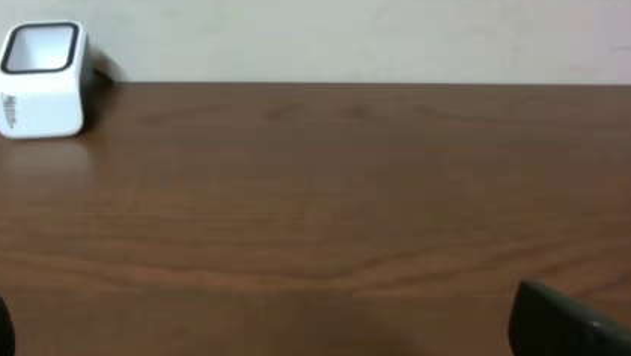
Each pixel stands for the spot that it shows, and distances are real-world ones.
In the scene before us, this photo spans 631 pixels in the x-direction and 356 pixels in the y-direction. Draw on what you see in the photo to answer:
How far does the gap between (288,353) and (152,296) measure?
9.5cm

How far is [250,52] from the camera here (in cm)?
57.6

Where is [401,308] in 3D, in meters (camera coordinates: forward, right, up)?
(0.318, 0.052, -0.081)

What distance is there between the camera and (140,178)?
0.42 m

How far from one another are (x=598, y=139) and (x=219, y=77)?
41.3cm

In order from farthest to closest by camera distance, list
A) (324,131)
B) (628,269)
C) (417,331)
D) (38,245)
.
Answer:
(324,131), (628,269), (38,245), (417,331)

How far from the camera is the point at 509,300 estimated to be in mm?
331

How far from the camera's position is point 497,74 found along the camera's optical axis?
2.029 ft

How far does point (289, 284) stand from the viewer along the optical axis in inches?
12.87

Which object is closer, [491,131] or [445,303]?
[445,303]

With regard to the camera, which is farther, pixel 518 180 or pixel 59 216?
pixel 518 180

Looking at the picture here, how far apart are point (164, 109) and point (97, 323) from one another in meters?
0.29

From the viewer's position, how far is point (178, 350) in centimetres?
27.7

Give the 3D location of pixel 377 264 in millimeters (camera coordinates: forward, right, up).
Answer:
(350, 41, -60)

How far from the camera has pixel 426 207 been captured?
40.8 centimetres

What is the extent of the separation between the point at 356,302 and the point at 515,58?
42.0 cm

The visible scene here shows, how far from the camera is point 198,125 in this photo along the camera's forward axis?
500 millimetres

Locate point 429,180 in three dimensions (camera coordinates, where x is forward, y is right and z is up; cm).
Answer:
(44.2, 9.8, -0.1)

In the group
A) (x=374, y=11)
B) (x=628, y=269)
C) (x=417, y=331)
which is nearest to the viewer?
(x=417, y=331)

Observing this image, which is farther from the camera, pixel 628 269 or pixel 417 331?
pixel 628 269

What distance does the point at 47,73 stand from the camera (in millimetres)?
433

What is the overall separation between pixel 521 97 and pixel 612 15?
0.13 meters

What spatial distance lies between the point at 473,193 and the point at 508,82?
0.26 metres
